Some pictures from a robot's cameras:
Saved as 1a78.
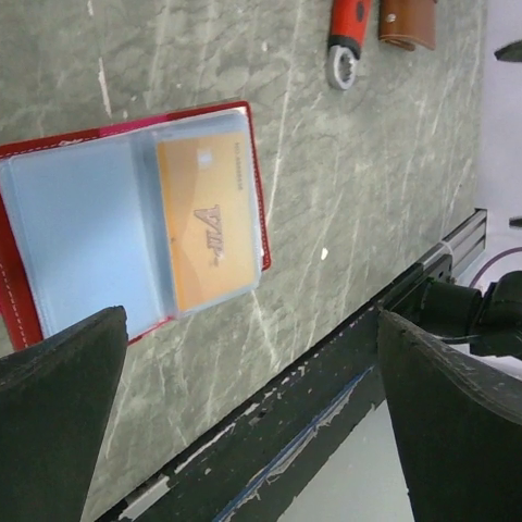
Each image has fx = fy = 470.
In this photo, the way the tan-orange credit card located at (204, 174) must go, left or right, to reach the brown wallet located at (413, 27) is right.
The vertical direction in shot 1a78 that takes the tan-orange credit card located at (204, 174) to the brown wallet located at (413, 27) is up.
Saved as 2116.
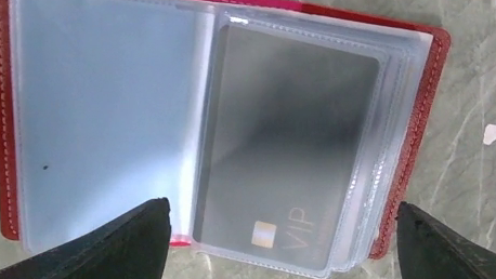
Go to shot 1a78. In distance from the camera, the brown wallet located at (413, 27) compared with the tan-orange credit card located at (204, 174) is farther.
